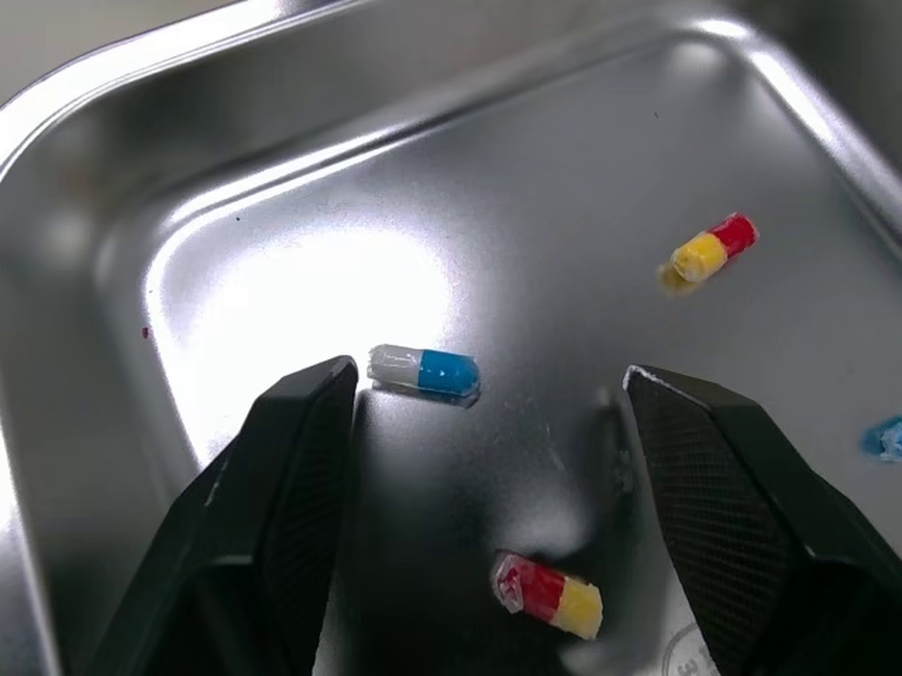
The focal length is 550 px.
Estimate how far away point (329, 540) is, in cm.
8.9
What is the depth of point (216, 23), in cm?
11.0
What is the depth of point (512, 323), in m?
0.121
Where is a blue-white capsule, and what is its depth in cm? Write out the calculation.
Pixel: (424, 369)
Edge pixels: (370, 358), (478, 379)
Apparent span = √((478 - 370)² + (379 - 358)²) = 110 px
Actual span ≈ 2.3 cm
Distance from the camera = focal length · actual span / apparent span = 550 · 2.3 / 110 = 11.5 cm
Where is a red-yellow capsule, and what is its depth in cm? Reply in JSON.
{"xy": [709, 249], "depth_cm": 12.0}
